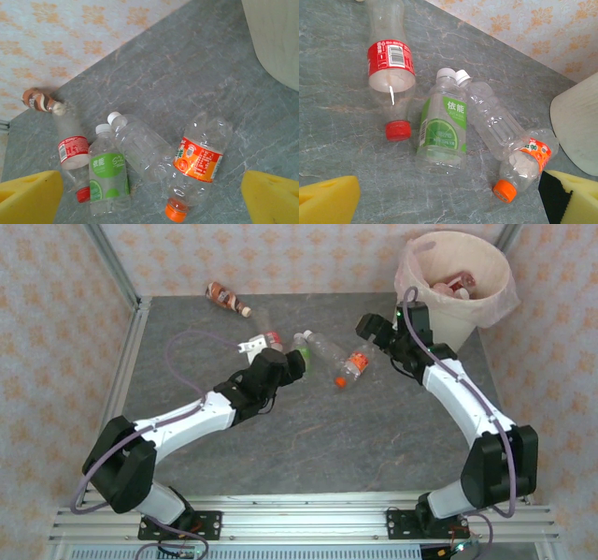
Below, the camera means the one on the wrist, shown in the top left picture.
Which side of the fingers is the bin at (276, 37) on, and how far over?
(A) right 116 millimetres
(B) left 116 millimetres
A
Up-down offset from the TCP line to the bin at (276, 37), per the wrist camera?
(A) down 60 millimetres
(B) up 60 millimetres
B
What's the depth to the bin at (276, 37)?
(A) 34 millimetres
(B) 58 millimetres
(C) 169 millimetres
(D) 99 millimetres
C
